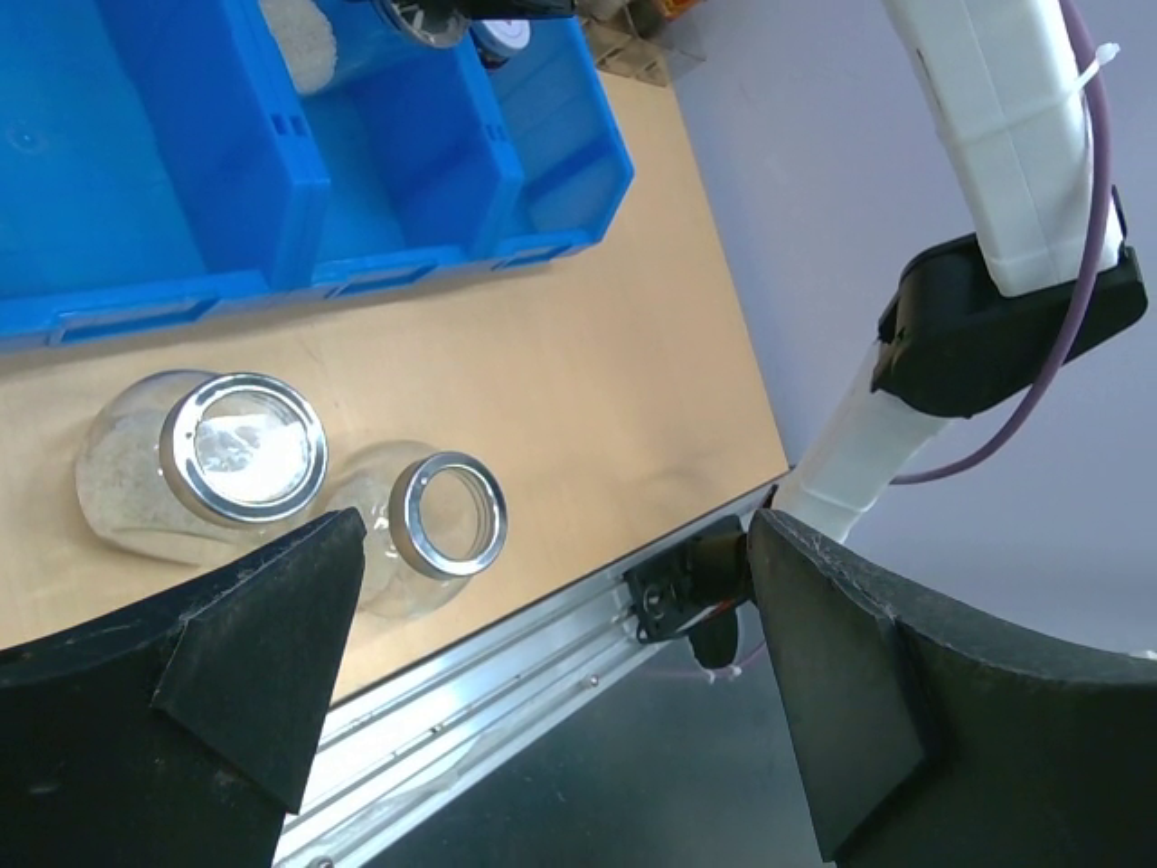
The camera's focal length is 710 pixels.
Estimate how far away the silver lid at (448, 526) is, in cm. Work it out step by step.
Actual span ≈ 6.7 cm
Edges: (440, 452), (454, 578)
Span in pixels = √((454 − 440)² + (578 − 452)²) = 127 px
Depth = focal length × actual span ÷ span in pixels = 710 × 6.7 ÷ 127 = 37.5 cm
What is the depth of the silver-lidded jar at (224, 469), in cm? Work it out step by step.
Actual span ≈ 11.1 cm
Edges: (76, 464), (324, 473)
Span in pixels = √((324 − 76)² + (473 − 464)²) = 248 px
Depth = focal length × actual span ÷ span in pixels = 710 × 11.1 ÷ 248 = 31.8 cm
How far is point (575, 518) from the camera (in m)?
0.599
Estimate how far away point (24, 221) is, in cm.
34.9
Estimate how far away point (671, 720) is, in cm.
63.1
